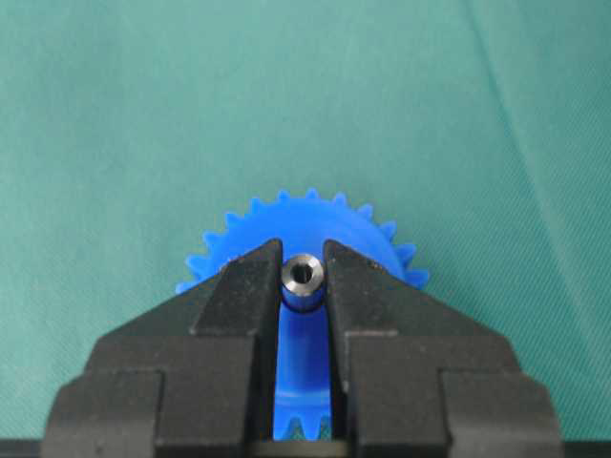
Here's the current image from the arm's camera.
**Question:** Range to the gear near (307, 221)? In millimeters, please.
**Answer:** 182 millimeters.

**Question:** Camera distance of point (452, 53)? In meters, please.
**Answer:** 0.259 meters.

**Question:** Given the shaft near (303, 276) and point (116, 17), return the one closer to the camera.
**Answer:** The shaft near (303, 276).

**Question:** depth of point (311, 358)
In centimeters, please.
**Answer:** 16.5 centimeters.

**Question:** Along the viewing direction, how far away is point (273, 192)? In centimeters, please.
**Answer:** 23.5 centimeters.

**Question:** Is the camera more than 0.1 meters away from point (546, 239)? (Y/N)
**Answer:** Y.

